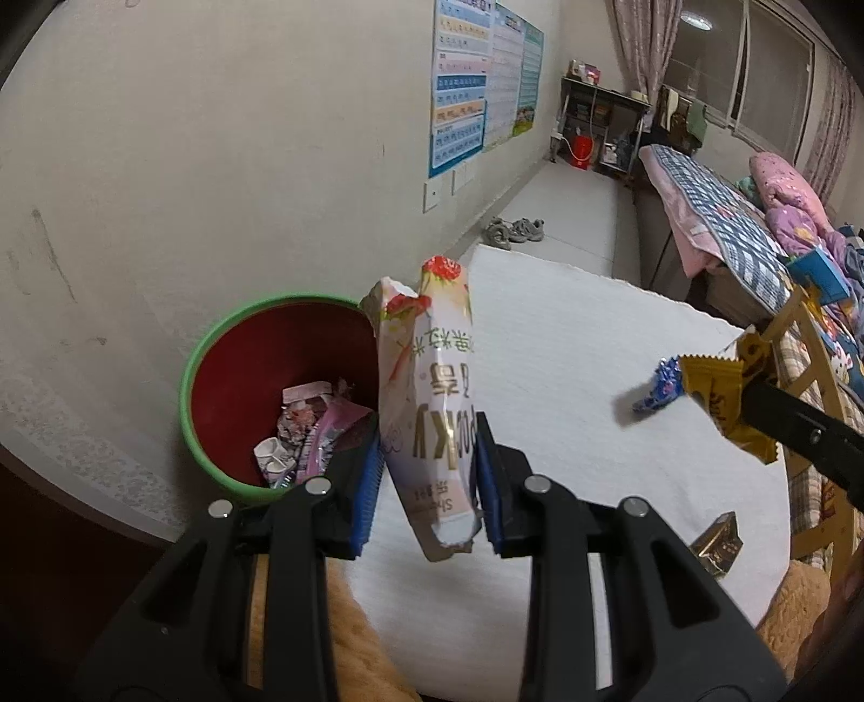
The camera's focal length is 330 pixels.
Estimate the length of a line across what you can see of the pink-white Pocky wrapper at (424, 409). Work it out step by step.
Physical span ≈ 3.0 cm
Opposite edges: (378, 412), (474, 407)
Span in pixels = √((474 − 378)² + (412 − 407)²) = 96 px
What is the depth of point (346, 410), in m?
0.398
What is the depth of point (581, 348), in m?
0.357
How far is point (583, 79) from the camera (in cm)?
169.4
